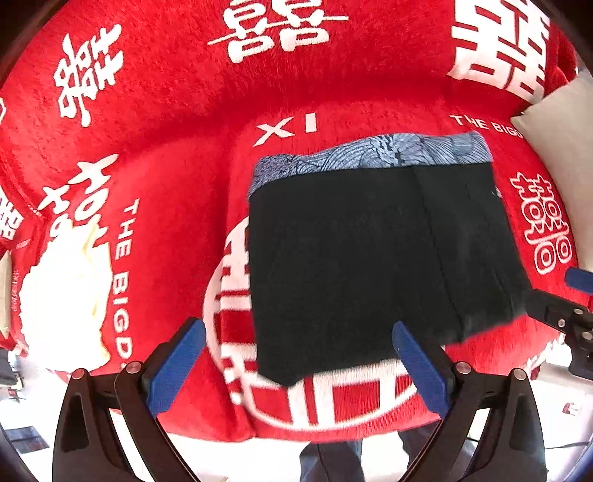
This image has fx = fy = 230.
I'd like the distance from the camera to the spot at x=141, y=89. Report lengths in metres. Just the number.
0.220

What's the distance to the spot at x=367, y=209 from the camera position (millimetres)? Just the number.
176

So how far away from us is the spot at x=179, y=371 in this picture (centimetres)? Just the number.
8.0

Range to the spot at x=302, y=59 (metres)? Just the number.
0.233

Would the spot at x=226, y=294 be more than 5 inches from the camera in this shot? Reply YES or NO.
YES

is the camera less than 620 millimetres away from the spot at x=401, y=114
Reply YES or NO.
YES

